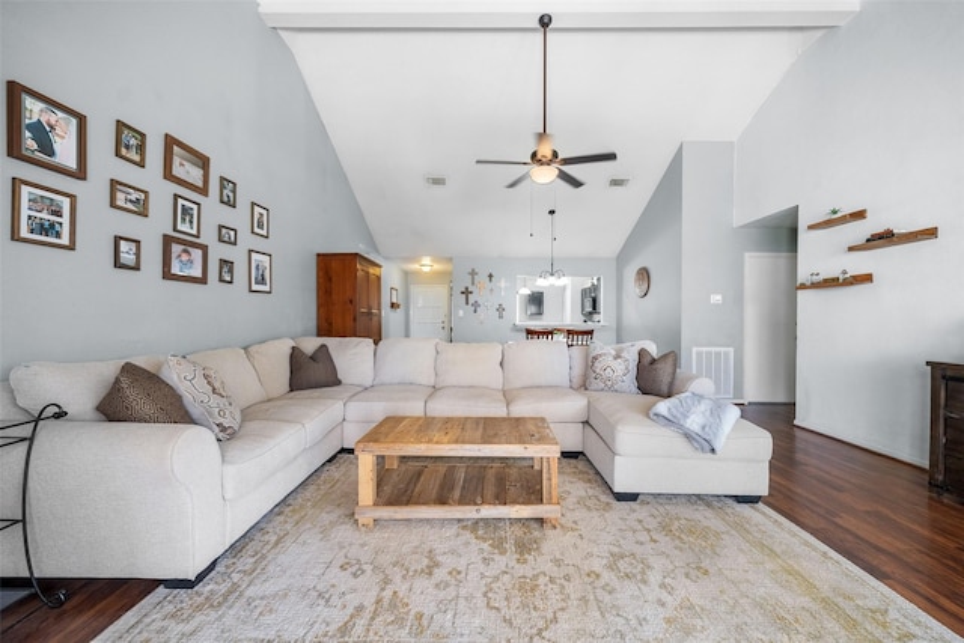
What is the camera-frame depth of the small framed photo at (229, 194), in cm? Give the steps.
Edge pixels: (228, 178), (228, 206)
Actual span across the line of sight ≈ 22.4 cm
Apparent span = 206 - 178 = 28 px
Focal length ≈ 400 px
Depth = focal length * actual span / apparent span = 400 * 22.4 / 28 = 320.0 cm
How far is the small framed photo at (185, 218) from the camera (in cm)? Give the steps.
Edge pixels: (187, 197), (186, 235)
Actual span across the line of sight ≈ 25.4 cm
Apparent span = sqrt((187 - 186)^2 + (235 - 197)^2) = 38 px
Depth = focal length * actual span / apparent span = 400 * 25.4 / 38 = 267.4 cm
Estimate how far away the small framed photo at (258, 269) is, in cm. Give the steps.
Edge pixels: (259, 251), (259, 293)
Actual span across the line of sight ≈ 37.4 cm
Apparent span = 293 - 251 = 42 px
Depth = focal length * actual span / apparent span = 400 * 37.4 / 42 = 356.2 cm
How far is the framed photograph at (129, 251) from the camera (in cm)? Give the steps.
Edge pixels: (126, 237), (126, 270)
Actual span across the line of sight ≈ 18.7 cm
Apparent span = 270 - 237 = 33 px
Depth = focal length * actual span / apparent span = 400 * 18.7 / 33 = 226.7 cm
